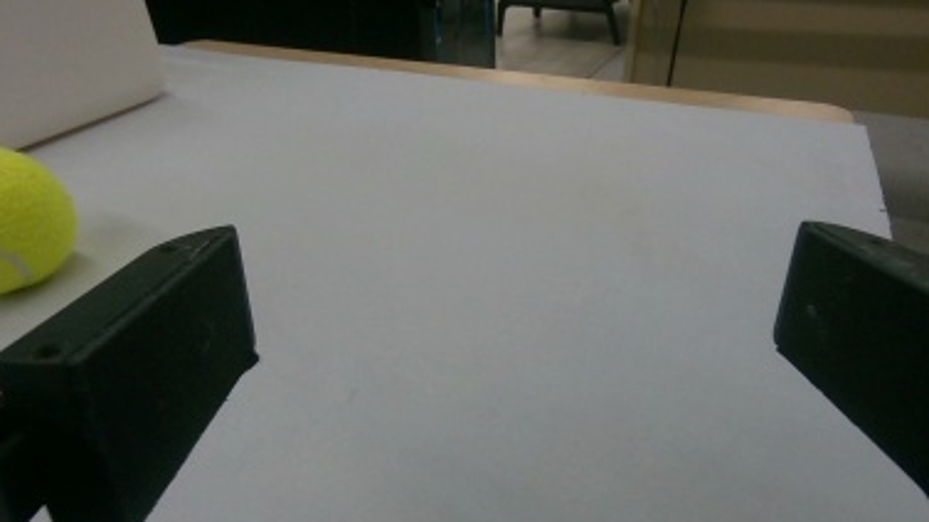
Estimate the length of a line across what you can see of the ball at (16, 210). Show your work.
Actual span ≈ 6.1 cm
Edges: (16, 151), (16, 289)
Span in pixels = 289 − 151 = 138 px
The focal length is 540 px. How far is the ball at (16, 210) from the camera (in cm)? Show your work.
Distance from the camera = focal length × actual span ÷ span in pixels = 540 × 6.1 ÷ 138 = 23.9 cm
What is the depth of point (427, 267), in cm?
25.1
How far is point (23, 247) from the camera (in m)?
0.23
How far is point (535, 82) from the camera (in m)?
0.53
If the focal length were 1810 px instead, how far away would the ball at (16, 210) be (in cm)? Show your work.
Distance from the camera = focal length × actual span ÷ span in pixels = 1810 × 6.1 ÷ 138 = 80.0 cm
